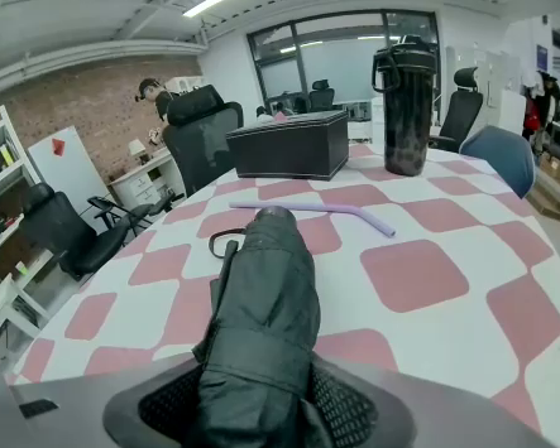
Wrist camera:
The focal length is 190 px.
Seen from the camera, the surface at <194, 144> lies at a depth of 113 cm.
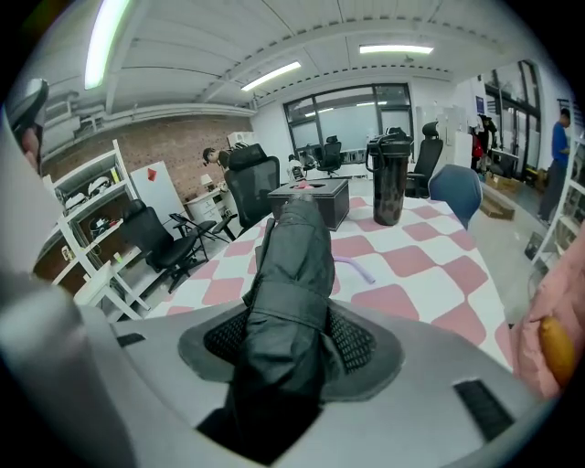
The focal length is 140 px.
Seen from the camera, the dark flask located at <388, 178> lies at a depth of 24 cm.
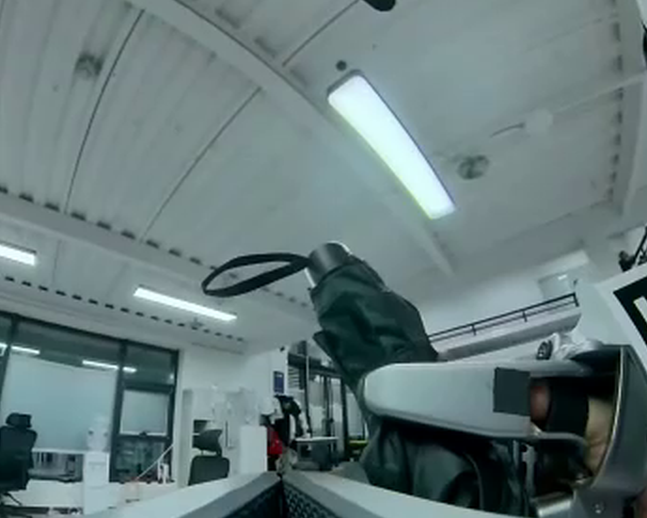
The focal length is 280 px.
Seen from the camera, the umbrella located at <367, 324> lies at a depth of 18 cm.
